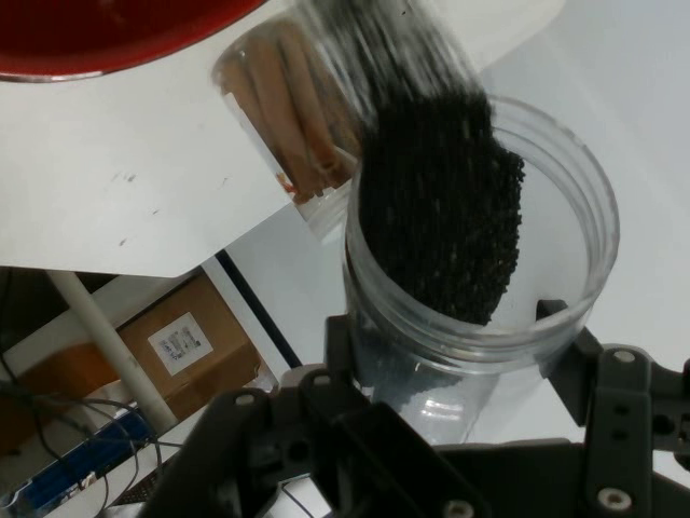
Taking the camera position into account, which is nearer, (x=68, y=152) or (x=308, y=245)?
(x=68, y=152)

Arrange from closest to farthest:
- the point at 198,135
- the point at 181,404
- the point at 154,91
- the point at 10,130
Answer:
1. the point at 10,130
2. the point at 154,91
3. the point at 198,135
4. the point at 181,404

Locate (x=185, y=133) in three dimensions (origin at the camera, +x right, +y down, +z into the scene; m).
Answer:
(-0.107, -0.084, 0.439)

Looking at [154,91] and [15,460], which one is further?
[15,460]

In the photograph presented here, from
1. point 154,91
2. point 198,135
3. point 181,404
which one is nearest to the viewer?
point 154,91

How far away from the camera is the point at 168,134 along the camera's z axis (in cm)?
42.4

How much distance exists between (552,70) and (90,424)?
1052 mm

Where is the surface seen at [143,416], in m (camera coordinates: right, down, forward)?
(-0.359, 0.281, 1.169)

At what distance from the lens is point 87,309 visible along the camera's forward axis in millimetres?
1181

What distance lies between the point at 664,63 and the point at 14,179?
3.267 ft

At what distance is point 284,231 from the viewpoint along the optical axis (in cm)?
119.3

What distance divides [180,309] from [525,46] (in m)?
0.849

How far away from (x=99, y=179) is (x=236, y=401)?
32.6 centimetres

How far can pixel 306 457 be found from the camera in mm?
141

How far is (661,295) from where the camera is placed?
3.532 ft

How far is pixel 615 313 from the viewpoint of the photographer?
109.1cm

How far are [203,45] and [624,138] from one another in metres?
0.887

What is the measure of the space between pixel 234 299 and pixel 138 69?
35.89 inches

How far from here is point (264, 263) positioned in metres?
1.214

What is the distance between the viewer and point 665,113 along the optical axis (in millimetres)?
1045

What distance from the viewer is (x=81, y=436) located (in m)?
1.267

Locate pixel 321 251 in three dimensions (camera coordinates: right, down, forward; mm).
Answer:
(-43, -12, 1173)

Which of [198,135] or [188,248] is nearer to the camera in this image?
[198,135]
